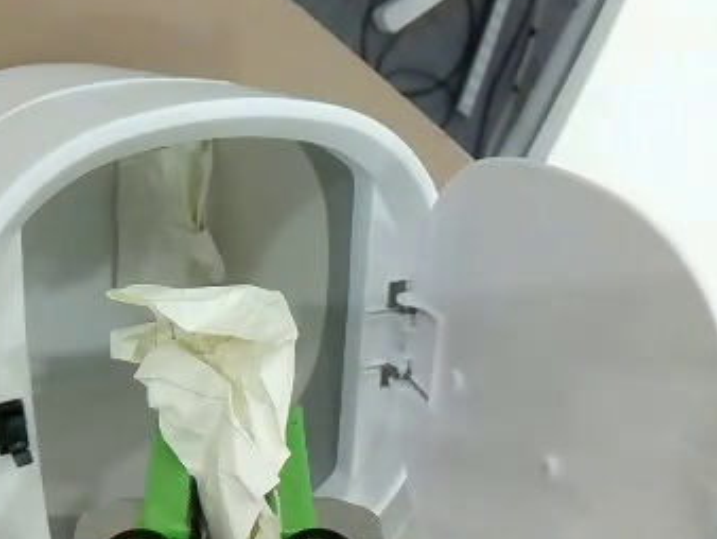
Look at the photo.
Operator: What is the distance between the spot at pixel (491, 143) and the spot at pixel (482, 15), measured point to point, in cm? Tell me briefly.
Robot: Estimated: 28.3 centimetres.
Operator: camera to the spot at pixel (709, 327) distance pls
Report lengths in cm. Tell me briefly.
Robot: It's 11.5 centimetres away.
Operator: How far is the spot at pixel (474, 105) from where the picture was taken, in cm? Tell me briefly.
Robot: The spot at pixel (474, 105) sits about 162.5 centimetres away.
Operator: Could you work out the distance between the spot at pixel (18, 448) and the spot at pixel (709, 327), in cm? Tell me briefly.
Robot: Just about 13.3 centimetres.
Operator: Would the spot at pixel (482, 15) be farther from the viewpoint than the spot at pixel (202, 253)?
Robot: yep
